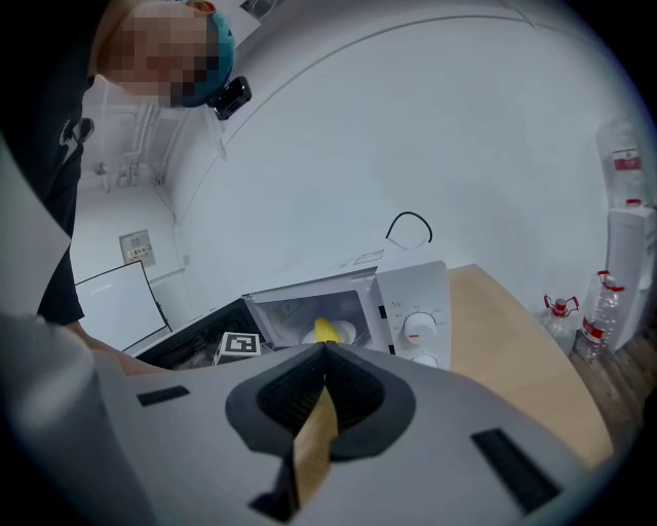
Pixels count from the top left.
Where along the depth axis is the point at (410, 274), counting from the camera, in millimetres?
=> 155 millimetres.
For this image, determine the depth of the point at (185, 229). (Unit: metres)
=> 1.512 metres.
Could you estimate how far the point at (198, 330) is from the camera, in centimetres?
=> 25.0 centimetres.
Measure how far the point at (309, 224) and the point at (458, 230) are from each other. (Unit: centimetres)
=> 69.3 centimetres.
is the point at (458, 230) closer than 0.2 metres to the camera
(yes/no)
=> No.
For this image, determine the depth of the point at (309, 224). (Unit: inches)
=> 31.4 inches.
